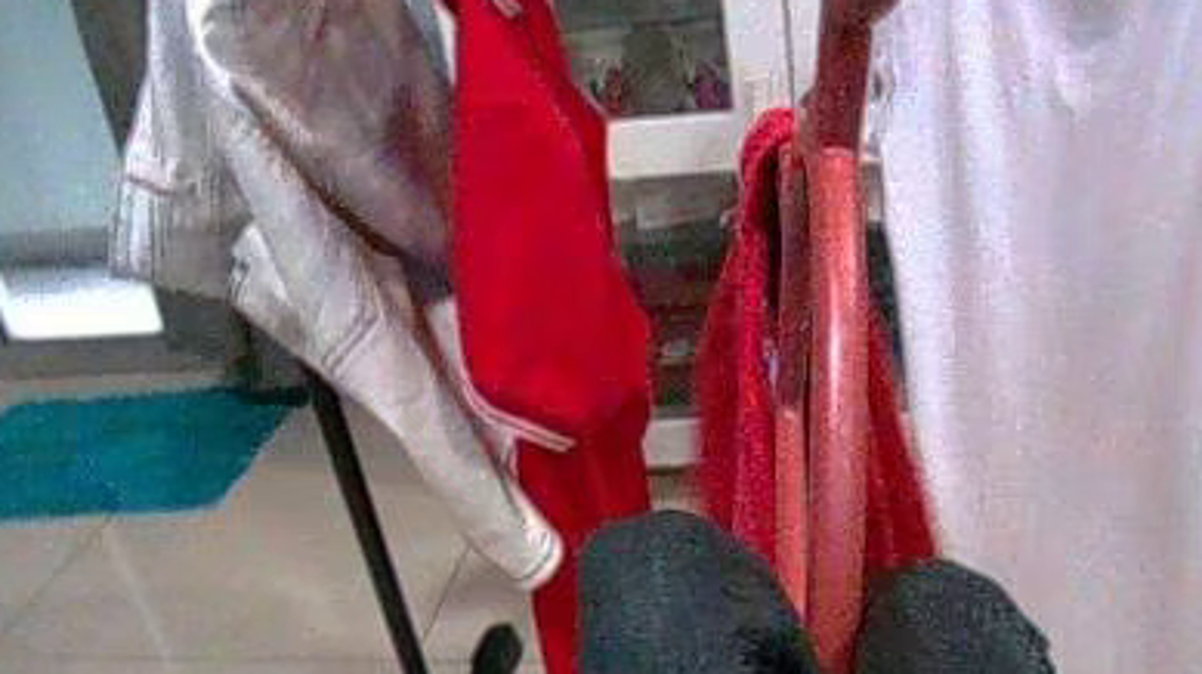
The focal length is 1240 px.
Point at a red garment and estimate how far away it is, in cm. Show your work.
Position in the image: (551, 319)
Edges: (456, 262), (611, 237)
Span in pixels = sqrt((611 - 456)^2 + (262 - 237)^2) = 157 px
True span: about 8.5 cm
Distance from the camera = focal length * true span / span in pixels = 1240 * 8.5 / 157 = 67.1 cm
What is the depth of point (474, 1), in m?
0.627
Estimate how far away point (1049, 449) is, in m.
0.855
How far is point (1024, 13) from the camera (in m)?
0.737
